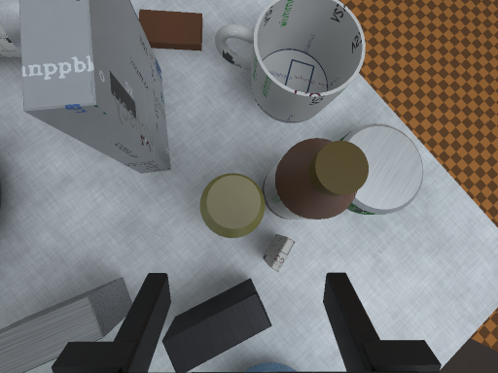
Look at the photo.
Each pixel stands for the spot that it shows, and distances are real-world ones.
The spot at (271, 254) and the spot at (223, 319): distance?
6.3cm
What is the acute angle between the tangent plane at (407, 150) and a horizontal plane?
0°
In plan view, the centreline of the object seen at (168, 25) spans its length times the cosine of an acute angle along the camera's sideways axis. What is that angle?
1°
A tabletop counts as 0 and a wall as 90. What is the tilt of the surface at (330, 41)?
86°
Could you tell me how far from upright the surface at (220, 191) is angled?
90°
